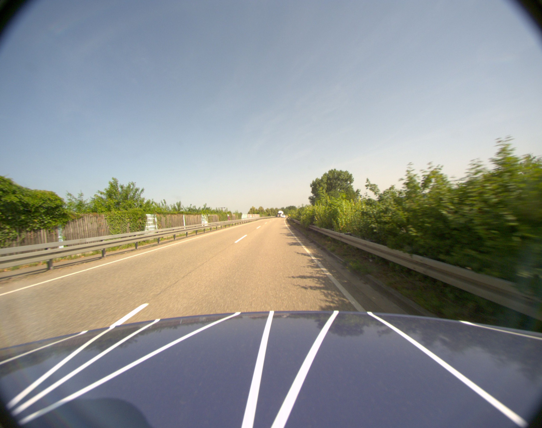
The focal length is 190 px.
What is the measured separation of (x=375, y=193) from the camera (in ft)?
18.2

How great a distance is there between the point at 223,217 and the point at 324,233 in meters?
28.6

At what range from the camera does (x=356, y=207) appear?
7.56 meters

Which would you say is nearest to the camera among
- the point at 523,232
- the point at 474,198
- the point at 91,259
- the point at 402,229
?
the point at 523,232

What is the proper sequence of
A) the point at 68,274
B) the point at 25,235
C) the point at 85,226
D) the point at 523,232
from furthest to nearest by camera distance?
the point at 85,226, the point at 25,235, the point at 68,274, the point at 523,232

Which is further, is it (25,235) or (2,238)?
(25,235)

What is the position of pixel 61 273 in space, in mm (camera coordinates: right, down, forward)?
(-7305, 1974, 6596)

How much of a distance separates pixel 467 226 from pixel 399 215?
202cm

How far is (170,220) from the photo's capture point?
1861 cm

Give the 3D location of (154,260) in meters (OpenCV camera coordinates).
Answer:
(-4.66, 1.78, 7.57)

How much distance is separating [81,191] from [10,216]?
751 cm

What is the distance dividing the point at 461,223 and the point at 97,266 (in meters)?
10.2

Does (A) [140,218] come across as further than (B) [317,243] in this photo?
Yes

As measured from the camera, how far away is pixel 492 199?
7.55 feet

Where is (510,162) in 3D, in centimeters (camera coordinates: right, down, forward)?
(327, -74, 261)

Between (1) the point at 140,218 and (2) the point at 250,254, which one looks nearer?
(2) the point at 250,254

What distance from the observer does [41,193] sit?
8415mm

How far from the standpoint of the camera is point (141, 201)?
16.2m

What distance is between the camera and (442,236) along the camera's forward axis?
8.90 feet

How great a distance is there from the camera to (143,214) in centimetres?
1450

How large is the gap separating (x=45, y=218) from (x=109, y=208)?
584cm

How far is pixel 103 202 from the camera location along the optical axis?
1428cm

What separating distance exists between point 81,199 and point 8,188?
7.76 metres
